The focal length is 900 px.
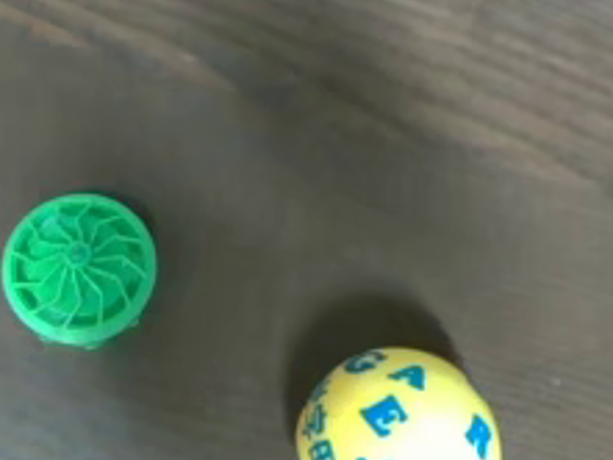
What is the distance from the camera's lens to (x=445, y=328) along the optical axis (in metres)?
0.353

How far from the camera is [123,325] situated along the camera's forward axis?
12.15 inches

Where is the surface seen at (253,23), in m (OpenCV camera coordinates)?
(-0.023, -0.088, 0.378)

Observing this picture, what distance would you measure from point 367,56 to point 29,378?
0.187m

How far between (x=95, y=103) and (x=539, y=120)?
18.8 cm

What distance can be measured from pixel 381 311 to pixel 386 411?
0.078 metres

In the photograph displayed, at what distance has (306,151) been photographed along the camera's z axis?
365 mm

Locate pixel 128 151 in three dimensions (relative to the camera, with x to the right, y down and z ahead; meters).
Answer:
(-0.070, -0.031, 0.352)

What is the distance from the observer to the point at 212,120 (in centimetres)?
36.2

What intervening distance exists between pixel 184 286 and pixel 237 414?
5.0 cm

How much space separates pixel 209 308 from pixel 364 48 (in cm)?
13.2

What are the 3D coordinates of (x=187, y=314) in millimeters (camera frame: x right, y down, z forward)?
(-44, 31, 337)

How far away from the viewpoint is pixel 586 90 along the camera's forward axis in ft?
1.305

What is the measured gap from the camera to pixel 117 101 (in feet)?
1.171

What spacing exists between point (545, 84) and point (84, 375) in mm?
229

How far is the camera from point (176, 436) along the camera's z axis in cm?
32.4

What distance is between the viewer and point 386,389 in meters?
0.281

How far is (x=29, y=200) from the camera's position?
339mm
